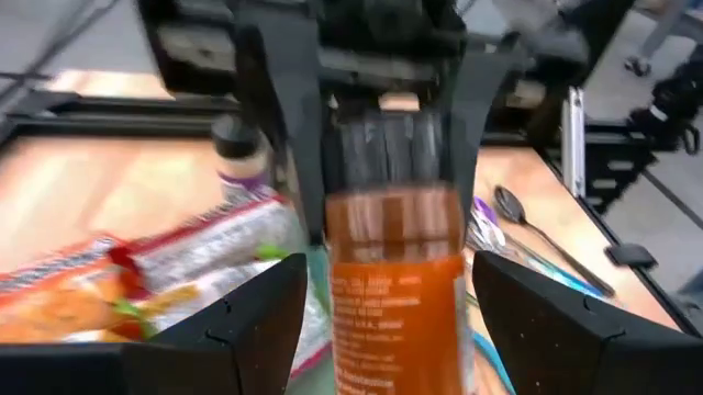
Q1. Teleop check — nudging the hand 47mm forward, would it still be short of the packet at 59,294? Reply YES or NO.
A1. YES.

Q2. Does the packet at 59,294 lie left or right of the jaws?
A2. Left.

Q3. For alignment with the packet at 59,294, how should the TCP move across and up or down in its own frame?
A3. 185mm left / 68mm down.

